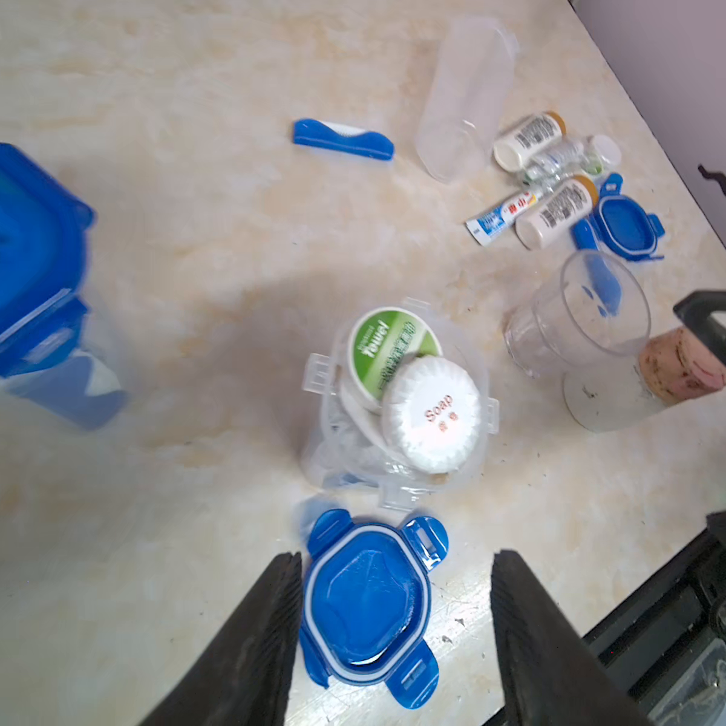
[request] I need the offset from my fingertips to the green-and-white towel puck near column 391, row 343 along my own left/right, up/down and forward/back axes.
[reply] Travel 0.0 centimetres to the left, 0.9 centimetres up and 9.9 centimetres forward.
